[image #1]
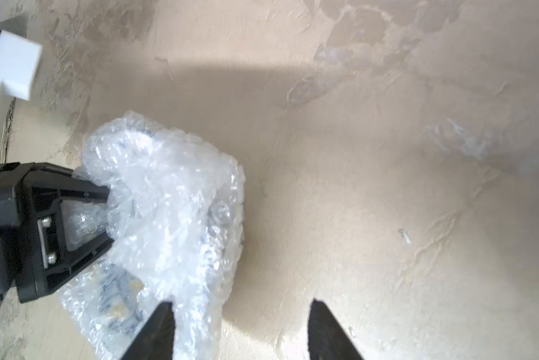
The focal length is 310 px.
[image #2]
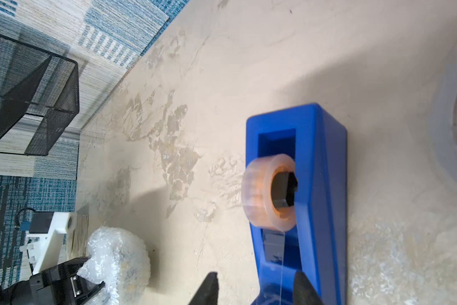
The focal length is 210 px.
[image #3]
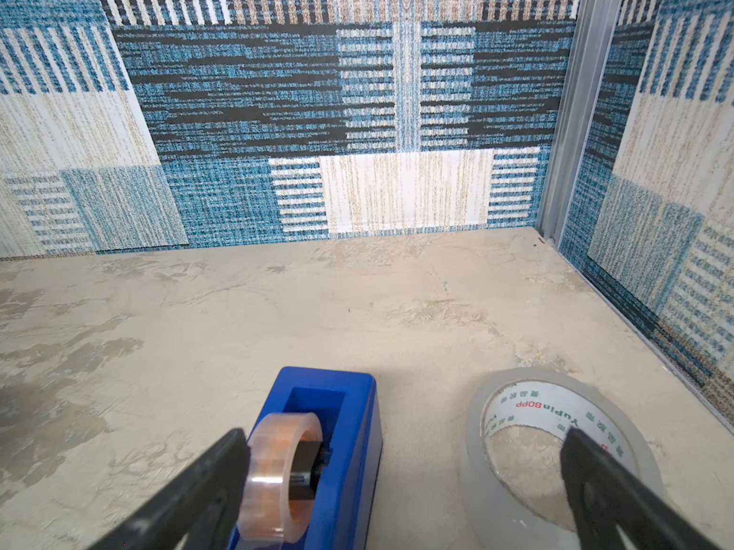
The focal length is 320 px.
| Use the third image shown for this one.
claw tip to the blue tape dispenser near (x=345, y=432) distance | 3 inches |
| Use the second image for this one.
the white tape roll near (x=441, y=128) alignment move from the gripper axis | 5 inches right, 2 inches up |
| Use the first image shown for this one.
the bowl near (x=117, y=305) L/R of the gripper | left |
